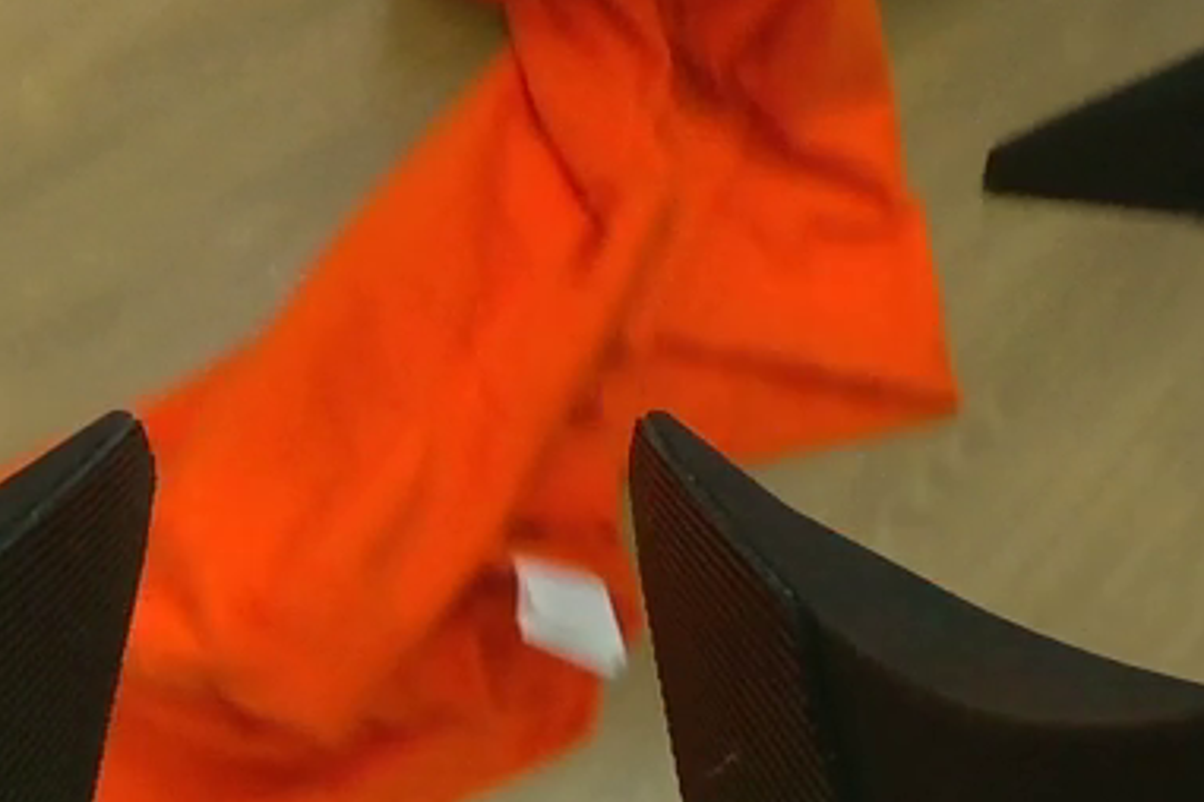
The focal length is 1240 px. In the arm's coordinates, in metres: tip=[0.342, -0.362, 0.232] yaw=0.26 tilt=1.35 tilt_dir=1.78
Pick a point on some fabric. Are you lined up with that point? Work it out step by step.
Fabric: pixel (662, 213)
Going straight down, the gripper lands at: (265, 654)
Error right in the image ≈ 0.118 m
Error up in the image ≈ 0.143 m
Image right, in the arm's axes = (cos(yaw), sin(yaw)) = (cos(0.26), sin(0.26)) = (0.966, 0.257)
Image up, in the arm's axes = (-sin(yaw), cos(yaw)) = (-0.257, 0.966)
Move = error right × image right + error up × image up = 0.118 × (0.966, 0.257) + 0.143 × (-0.257, 0.966) = (0.077, 0.168) m
Goal = tip + move = (0.342, -0.362) + (0.077, 0.168) = (0.419, -0.194) m
Length of the move = √(0.077² + 0.168²) = 0.185 m
Lined up (within 0.02 m)? 0.185 ≥ 0.02, so no
